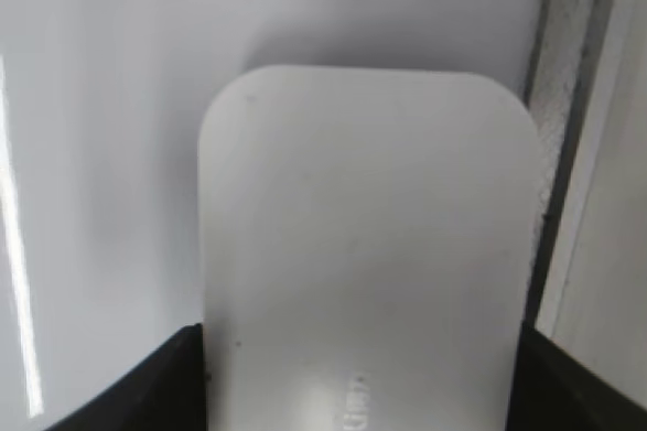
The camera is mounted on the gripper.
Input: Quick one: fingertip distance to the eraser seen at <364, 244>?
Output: 3.6 centimetres
